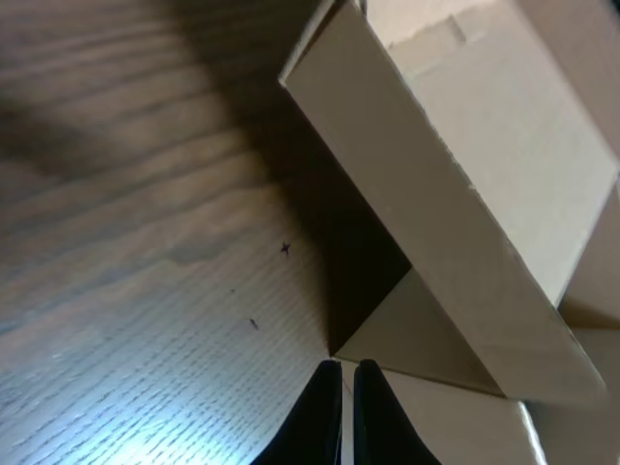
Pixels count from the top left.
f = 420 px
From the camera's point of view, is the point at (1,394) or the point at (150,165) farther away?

The point at (150,165) is the farther one.

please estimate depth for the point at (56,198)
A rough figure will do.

0.15 m.

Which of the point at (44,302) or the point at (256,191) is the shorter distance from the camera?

Going with the point at (44,302).

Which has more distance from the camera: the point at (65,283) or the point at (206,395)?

That would be the point at (206,395).

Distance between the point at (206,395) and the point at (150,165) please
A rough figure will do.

My estimate is 0.10 m.

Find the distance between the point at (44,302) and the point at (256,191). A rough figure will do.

About 0.09 m.

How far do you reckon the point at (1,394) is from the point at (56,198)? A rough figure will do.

roughly 0.06 m

